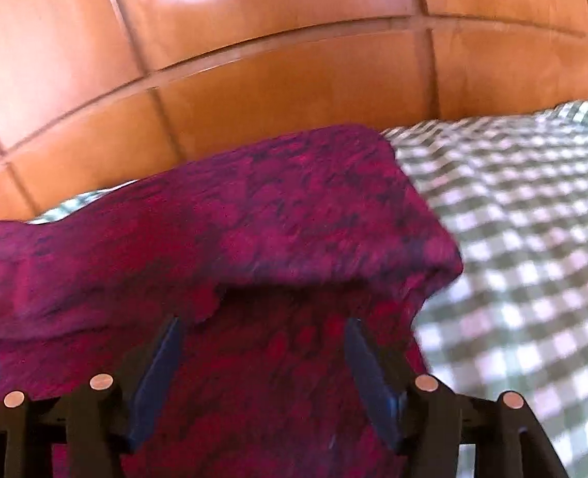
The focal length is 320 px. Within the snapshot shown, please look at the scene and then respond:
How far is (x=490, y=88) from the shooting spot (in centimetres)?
39.5

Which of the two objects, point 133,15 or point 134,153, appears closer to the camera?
point 133,15

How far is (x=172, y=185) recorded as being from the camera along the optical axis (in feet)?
0.885

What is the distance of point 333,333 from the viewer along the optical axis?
0.587ft

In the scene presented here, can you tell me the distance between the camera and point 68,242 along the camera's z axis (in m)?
0.261

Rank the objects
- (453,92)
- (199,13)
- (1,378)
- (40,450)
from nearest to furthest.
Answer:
(40,450)
(1,378)
(199,13)
(453,92)

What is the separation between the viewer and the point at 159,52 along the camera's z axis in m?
0.354

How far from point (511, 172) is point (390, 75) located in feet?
0.727

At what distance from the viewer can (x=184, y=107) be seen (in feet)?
1.351

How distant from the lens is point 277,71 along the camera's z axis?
1.276 feet

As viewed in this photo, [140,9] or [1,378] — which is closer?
[1,378]

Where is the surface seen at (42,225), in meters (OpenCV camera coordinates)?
(-0.302, -0.018, 0.300)

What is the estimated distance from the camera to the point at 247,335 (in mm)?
187

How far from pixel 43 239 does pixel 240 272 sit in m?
0.255

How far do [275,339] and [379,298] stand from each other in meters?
0.069

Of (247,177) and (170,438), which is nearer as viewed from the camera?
(170,438)

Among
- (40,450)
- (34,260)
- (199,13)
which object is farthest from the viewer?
(199,13)

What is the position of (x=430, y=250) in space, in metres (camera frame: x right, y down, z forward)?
(0.087, 0.007, 0.191)

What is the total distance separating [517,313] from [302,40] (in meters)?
0.385

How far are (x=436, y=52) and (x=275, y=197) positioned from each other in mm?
345

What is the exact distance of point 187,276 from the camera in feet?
0.694

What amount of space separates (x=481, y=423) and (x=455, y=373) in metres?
0.095

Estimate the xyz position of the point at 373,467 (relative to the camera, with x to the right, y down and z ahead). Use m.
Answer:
(0.040, 0.105, 0.117)
